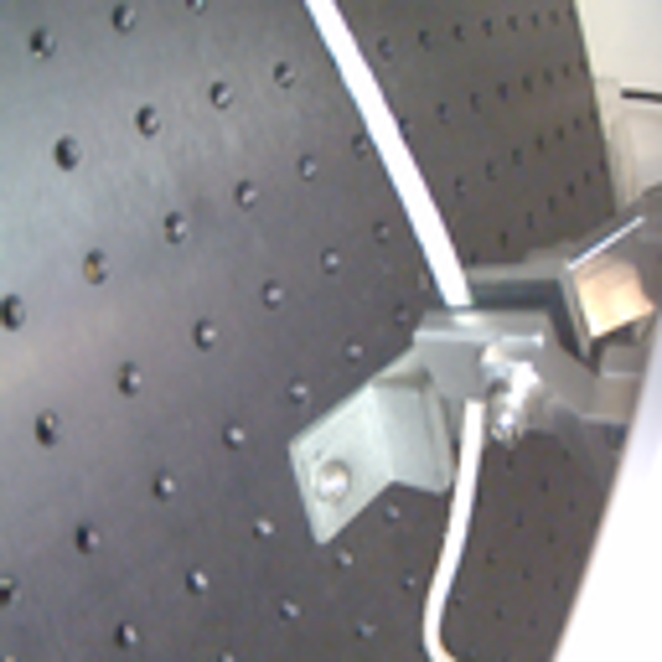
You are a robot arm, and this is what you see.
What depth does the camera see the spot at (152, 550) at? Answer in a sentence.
Judging by eye, the spot at (152, 550) is 139 millimeters from the camera.
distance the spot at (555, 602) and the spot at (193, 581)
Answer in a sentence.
The direct distance between the spot at (555, 602) and the spot at (193, 581) works out to 206 millimeters.
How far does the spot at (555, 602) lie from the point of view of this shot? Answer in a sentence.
The distance from the camera to the spot at (555, 602) is 266 millimeters.
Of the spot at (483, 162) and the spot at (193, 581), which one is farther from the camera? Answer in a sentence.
Between the spot at (193, 581) and the spot at (483, 162), the more distant from the lens is the spot at (483, 162).
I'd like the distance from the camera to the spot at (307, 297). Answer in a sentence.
The distance between the lens and the spot at (307, 297) is 171 millimeters.
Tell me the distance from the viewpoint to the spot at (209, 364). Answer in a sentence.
The camera sees the spot at (209, 364) at a depth of 151 millimeters.
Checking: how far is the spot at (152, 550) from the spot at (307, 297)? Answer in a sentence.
Taking depth into account, the spot at (152, 550) and the spot at (307, 297) are 75 millimeters apart.
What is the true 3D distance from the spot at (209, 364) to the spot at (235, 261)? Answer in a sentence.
The spot at (209, 364) and the spot at (235, 261) are 24 millimeters apart.
